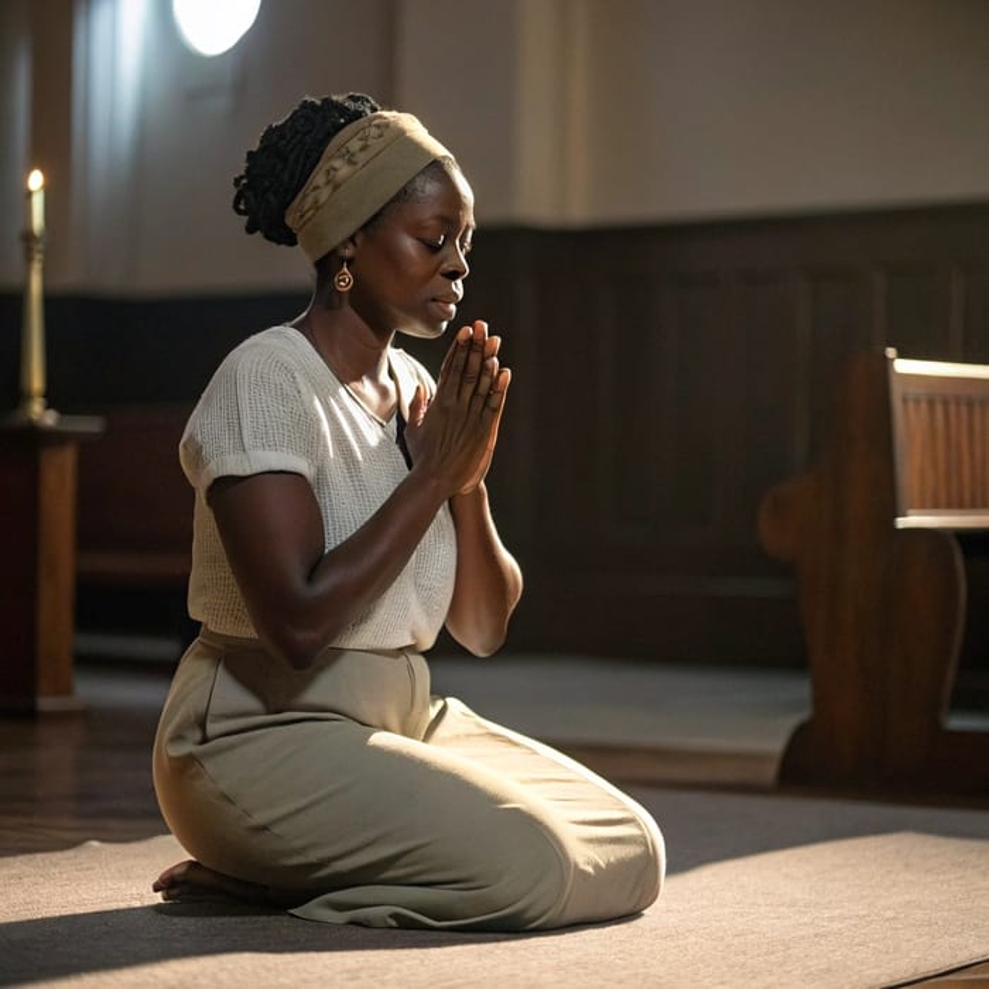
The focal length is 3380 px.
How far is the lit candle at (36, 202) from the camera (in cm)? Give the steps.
Opposite edges: (35, 167), (35, 236)
Actual span ≈ 21.0 cm
Span in the image = 236 - 167 = 69 px
Distance = focal length · actual span / span in the image = 3380 · 21.0 / 69 = 1028.7 cm
